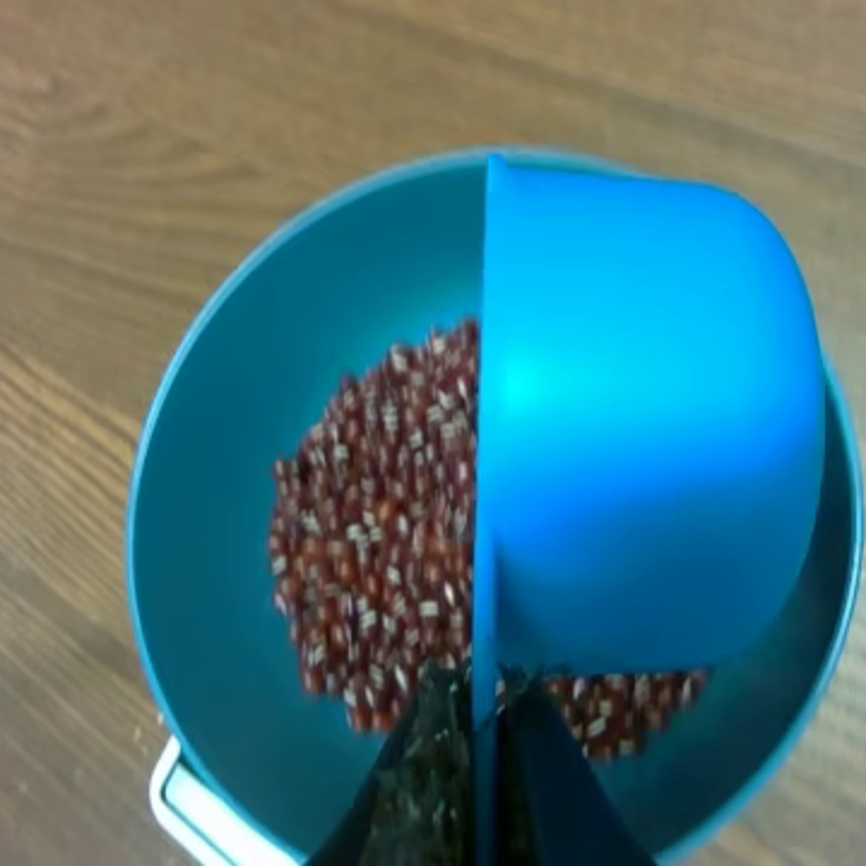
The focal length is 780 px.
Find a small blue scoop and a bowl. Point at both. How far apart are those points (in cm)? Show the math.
Small blue scoop: at (648, 453), depth ≈ 9.3 cm
Bowl: at (359, 275), depth ≈ 21.9 cm
Difference across the image ≈ 7.3 cm
Depth difference = 21.9 - 9.3 = 12.6 cm
Distance = √(difference across the image² + depth difference²) = √(7.3² + 12.6²) = 14.6 cm
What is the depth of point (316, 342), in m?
0.229
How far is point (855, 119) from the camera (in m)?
0.281
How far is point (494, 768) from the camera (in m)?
0.076
